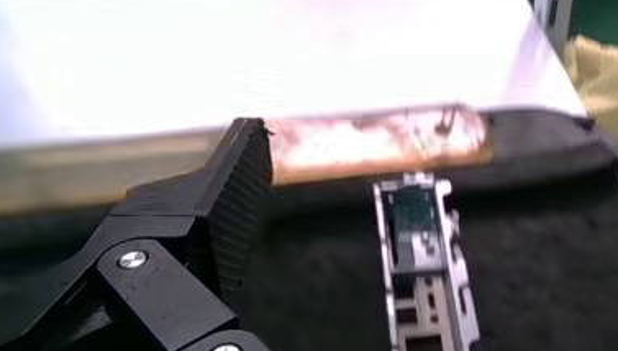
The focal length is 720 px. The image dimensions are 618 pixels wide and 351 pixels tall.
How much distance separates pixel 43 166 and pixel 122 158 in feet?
0.118

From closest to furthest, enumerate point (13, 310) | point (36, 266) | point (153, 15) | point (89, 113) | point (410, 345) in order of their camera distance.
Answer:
point (13, 310) < point (410, 345) < point (36, 266) < point (89, 113) < point (153, 15)

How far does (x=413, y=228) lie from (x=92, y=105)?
0.753 ft

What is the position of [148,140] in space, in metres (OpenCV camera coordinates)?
(-0.079, -0.019, 0.388)

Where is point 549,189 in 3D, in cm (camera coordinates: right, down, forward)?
(12.1, 0.8, 34.7)

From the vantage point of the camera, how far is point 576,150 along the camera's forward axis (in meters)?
0.351

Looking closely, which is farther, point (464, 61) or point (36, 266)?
point (464, 61)

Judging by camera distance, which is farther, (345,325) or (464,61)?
(464,61)

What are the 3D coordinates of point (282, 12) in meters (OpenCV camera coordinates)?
(-0.018, -0.119, 0.526)

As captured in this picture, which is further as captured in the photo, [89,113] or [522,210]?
[89,113]

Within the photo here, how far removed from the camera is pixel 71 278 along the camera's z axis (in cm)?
11.1

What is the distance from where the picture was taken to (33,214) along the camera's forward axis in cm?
34.9

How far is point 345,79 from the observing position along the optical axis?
0.463m

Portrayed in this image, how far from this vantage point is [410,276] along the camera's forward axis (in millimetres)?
306

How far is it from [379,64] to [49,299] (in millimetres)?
387

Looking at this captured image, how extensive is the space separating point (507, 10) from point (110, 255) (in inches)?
18.10

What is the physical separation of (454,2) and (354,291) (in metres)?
0.295

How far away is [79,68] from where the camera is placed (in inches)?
19.16

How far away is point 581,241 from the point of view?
0.323 meters

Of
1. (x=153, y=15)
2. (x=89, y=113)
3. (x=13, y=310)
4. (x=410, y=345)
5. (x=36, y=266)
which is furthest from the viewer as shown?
(x=153, y=15)

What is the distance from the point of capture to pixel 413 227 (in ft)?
1.050

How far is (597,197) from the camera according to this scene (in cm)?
34.0

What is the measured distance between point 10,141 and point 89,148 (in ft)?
0.233
